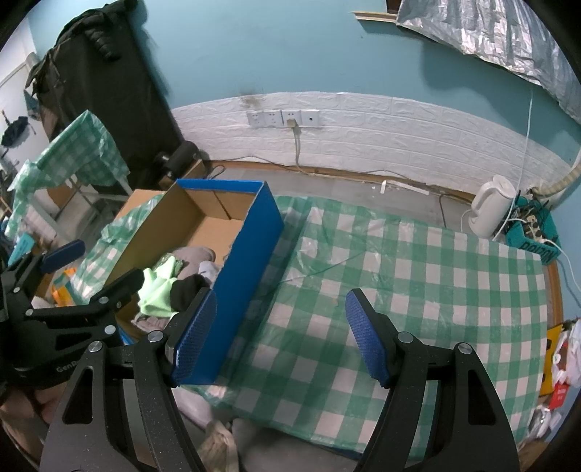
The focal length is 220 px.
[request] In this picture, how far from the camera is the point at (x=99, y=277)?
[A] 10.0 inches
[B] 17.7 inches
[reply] B
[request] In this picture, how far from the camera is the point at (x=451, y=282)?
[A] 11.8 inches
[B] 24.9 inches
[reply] A
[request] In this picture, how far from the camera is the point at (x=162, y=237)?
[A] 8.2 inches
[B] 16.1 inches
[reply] B
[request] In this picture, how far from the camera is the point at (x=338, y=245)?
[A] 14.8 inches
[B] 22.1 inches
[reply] A
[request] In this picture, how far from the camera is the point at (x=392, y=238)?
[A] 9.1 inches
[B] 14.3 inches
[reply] B
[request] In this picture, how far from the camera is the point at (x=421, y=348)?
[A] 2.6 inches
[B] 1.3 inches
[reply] A
